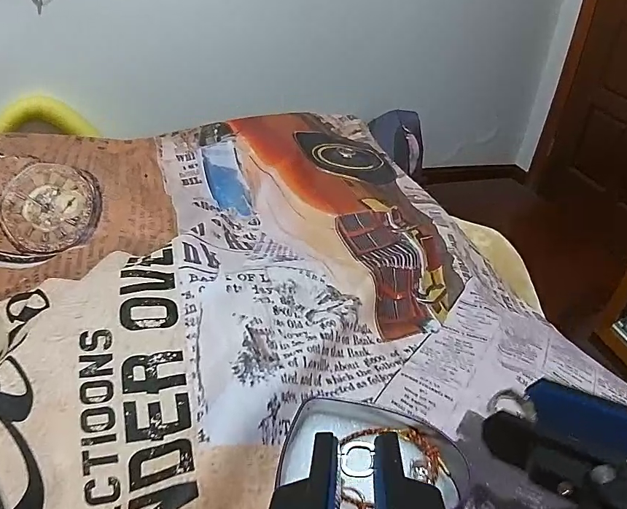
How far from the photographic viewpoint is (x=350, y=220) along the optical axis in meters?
0.538

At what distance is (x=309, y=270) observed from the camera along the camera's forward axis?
1.236 feet

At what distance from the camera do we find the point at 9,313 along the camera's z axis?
1.112ft

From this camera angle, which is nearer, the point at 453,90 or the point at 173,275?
the point at 173,275

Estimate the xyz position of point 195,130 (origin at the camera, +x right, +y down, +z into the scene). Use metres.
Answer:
(-0.214, -0.228, 0.771)

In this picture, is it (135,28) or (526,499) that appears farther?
(135,28)

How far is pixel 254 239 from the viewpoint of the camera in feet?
1.598

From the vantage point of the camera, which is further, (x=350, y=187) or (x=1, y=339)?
(x=350, y=187)

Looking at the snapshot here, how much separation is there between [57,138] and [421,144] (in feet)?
3.631

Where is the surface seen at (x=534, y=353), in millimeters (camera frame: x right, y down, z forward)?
(171, 73, 312)

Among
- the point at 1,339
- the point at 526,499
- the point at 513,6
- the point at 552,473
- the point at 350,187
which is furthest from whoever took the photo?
the point at 513,6

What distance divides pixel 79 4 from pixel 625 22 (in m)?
1.955

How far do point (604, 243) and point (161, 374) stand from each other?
1.982m

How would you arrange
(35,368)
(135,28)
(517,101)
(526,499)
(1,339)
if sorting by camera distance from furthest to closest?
1. (517,101)
2. (135,28)
3. (1,339)
4. (35,368)
5. (526,499)

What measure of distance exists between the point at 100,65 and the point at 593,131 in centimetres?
188.6

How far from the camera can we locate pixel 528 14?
1.588 m

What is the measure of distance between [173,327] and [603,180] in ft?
6.405

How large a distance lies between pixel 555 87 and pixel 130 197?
1986mm

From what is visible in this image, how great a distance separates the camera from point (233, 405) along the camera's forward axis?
9.38 inches

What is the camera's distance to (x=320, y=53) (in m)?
1.374

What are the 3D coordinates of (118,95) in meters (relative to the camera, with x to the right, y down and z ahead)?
(-0.567, -0.478, 1.166)

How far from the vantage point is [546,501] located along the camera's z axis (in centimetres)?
20.1

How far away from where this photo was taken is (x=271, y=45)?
4.233ft
